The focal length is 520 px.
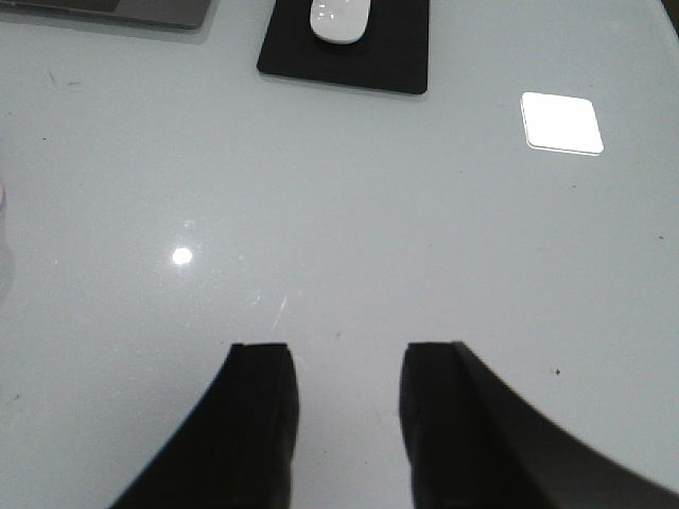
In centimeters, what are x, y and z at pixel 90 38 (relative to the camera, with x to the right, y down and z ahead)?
(-23.4, -19.4, 50.2)

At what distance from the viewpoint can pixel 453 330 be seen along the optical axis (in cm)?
36.5

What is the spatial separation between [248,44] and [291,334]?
31.1 cm

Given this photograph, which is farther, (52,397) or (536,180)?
(536,180)

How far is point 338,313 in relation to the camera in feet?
1.20

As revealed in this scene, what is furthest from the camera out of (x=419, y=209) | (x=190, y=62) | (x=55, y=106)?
(x=190, y=62)

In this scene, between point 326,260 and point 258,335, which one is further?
point 326,260

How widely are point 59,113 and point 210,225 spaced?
0.18 m

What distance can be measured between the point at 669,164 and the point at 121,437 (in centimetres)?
49.1

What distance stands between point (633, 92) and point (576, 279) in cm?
24.6

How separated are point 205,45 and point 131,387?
1.105ft

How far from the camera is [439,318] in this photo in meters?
0.37

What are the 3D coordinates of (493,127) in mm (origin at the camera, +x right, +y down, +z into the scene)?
(144, -105, 480)

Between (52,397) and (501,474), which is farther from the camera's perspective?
(52,397)

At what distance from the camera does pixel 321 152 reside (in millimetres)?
447

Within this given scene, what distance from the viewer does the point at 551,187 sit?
1.462 feet

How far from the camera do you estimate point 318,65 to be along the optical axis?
505 millimetres

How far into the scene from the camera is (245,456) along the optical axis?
0.08 metres

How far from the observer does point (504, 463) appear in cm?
7.7

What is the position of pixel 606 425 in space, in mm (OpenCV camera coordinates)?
(173, 117, 338)

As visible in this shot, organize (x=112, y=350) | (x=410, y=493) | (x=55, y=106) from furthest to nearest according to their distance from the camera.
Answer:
(x=55, y=106) > (x=112, y=350) > (x=410, y=493)

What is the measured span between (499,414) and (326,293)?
291mm

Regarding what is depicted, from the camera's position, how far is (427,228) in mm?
411
